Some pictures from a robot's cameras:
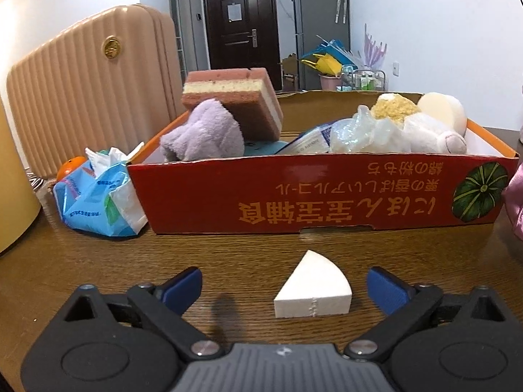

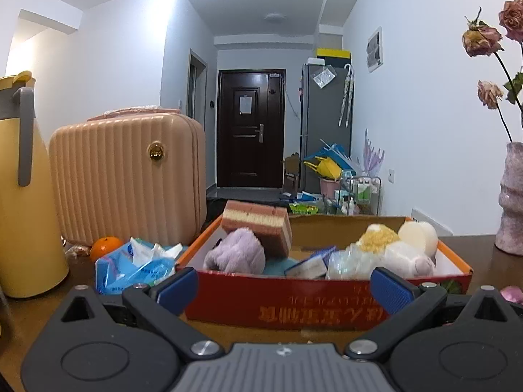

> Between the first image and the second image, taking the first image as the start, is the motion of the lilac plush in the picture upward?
No
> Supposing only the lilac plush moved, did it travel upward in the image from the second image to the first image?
Yes
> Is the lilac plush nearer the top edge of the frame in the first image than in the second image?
Yes
